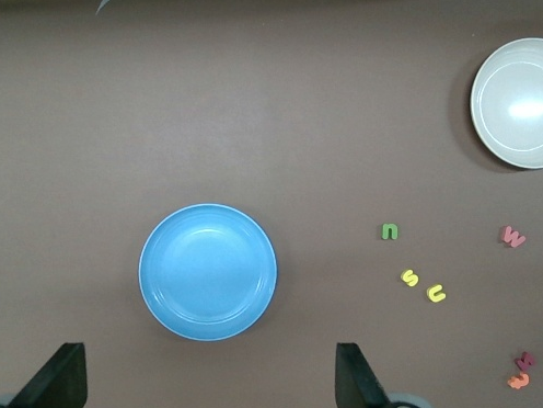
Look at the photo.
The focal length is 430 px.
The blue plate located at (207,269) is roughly 19.9 centimeters across.
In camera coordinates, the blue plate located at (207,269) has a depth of 62.9 centimeters.
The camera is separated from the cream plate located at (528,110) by 65.4 centimeters.
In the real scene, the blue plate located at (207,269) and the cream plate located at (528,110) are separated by 55.2 centimeters, point to point.
